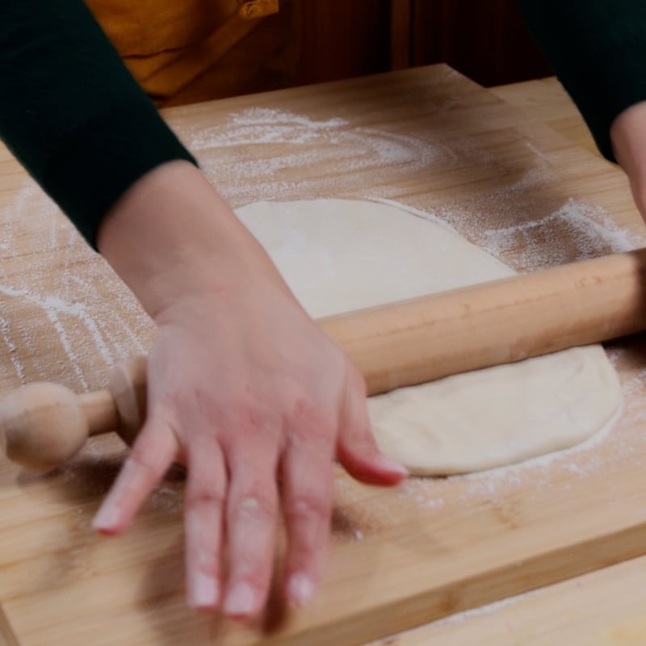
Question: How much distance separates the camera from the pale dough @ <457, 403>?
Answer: approx. 69.5 centimeters

